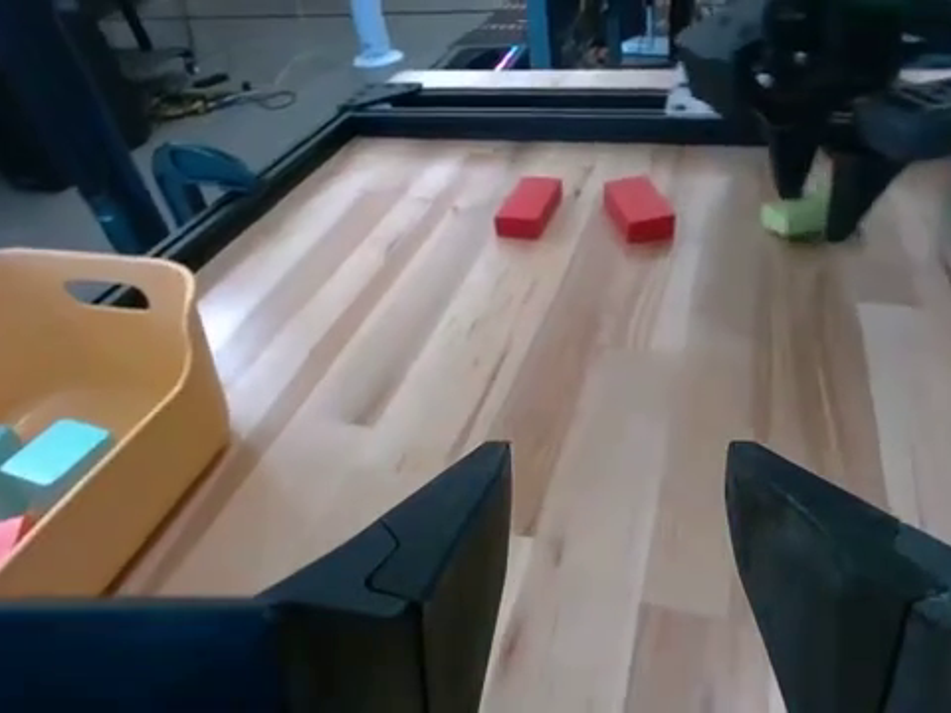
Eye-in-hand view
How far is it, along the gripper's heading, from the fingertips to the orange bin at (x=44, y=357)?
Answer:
0.196 meters
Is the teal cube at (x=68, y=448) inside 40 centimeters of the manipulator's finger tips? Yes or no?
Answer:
Yes
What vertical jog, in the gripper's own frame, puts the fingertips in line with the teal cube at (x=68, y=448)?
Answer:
0.065 meters down
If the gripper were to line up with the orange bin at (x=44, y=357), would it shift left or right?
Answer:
Left
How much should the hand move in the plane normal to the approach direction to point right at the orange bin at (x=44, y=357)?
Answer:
0.267 meters left, 0.049 meters down
